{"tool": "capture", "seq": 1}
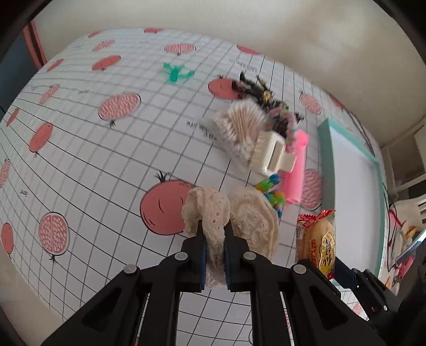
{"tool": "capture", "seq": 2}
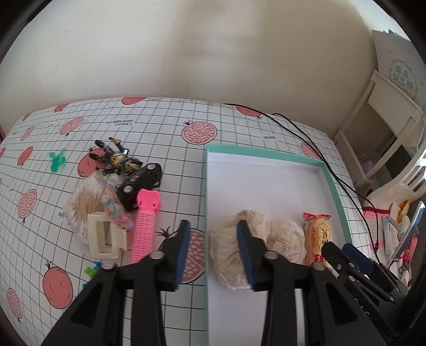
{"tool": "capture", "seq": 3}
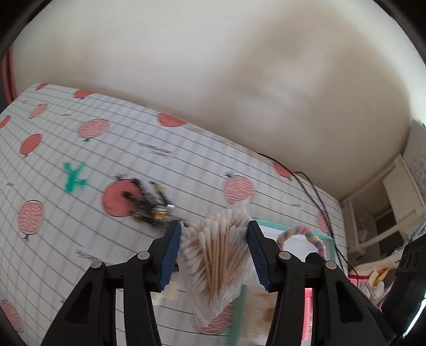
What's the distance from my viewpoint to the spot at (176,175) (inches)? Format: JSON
{"estimate_in": 10.4}
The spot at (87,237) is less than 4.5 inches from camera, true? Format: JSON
{"estimate": false}
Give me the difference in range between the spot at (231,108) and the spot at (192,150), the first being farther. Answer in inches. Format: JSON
{"estimate_in": 2.6}
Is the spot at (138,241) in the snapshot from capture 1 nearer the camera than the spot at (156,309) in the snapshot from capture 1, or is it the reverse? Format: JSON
{"estimate": "spot at (156,309) in the snapshot from capture 1"}
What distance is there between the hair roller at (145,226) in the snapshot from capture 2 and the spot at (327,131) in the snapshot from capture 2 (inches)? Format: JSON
{"estimate_in": 23.8}
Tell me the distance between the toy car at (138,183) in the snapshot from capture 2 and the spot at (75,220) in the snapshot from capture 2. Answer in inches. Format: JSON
{"estimate_in": 4.0}
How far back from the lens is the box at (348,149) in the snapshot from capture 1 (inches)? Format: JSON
{"estimate_in": 11.1}
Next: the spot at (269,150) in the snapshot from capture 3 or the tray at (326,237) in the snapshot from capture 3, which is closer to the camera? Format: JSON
{"estimate": "tray at (326,237) in the snapshot from capture 3"}
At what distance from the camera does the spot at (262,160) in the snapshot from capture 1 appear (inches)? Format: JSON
{"estimate_in": 7.5}
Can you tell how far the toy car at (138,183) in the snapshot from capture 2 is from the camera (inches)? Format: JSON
{"estimate_in": 7.2}
